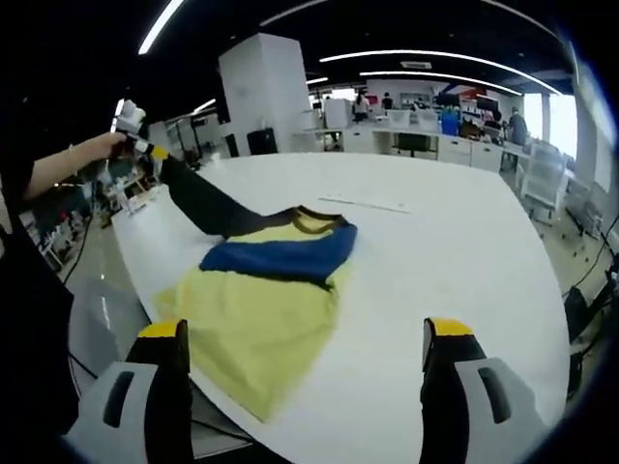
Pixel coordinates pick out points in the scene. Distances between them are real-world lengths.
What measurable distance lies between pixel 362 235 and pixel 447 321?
376 mm

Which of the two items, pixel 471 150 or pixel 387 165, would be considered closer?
pixel 387 165

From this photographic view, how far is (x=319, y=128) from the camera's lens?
2.553 m

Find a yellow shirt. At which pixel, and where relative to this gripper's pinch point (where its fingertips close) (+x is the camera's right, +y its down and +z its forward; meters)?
(262, 323), offset (-0.079, 0.087, 0.167)

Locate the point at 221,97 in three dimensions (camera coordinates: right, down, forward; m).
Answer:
(-1.513, -2.448, 2.889)

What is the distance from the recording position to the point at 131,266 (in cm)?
49.3

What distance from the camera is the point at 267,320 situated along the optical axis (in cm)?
29.8

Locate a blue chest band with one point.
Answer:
(282, 255)

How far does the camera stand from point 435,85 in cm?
431.4

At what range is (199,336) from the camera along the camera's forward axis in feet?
0.901

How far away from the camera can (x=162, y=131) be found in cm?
456.1

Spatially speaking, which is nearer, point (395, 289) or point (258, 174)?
point (395, 289)

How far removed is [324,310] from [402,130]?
2.300m

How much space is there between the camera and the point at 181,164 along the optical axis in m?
0.440

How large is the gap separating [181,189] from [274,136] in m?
2.733

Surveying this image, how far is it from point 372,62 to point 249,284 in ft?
22.494

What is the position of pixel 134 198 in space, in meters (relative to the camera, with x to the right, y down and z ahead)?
(-1.322, -0.262, 1.163)

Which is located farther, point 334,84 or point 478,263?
point 334,84

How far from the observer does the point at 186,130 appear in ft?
16.835
